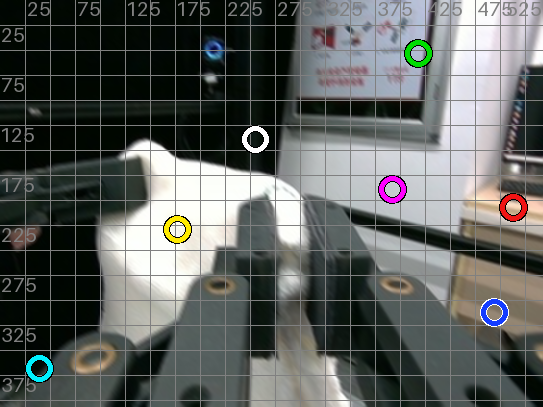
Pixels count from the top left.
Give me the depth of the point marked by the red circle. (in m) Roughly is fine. 1.1 m, roughly.
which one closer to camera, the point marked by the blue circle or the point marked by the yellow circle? It's the point marked by the yellow circle.
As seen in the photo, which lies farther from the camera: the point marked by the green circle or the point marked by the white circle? The point marked by the white circle is further away.
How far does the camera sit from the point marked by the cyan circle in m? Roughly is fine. The depth is 1.3 m.
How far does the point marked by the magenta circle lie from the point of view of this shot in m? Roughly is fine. 1.3 m, roughly.
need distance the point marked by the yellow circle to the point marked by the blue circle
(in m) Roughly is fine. My estimate is 1.4 m.
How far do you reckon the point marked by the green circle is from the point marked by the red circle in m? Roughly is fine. Straight line: 0.6 m.
